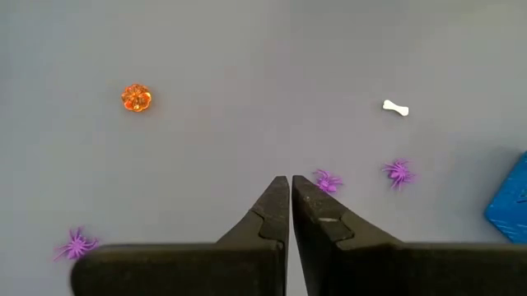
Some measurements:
So how far is the orange pumpkin at pixel (136, 98) from the white bone at pixel (396, 107)? I need it in m.

about 0.240 m

Before I do anything, I need to know how wide the orange pumpkin is. I need it in m.

about 0.025 m

